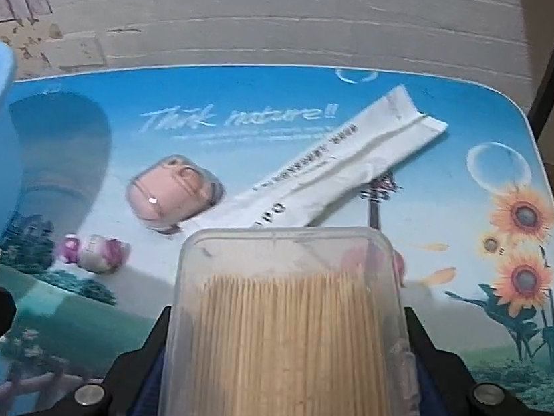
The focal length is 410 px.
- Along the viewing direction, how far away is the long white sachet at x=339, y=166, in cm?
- 24.6 cm
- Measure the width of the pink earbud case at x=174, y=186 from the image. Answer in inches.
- 2.0 in
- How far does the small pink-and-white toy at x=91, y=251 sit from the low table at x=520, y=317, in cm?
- 24.3 cm
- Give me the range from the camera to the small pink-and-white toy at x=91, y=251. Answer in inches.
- 8.5 in
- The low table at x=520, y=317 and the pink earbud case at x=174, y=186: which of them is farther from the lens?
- the pink earbud case
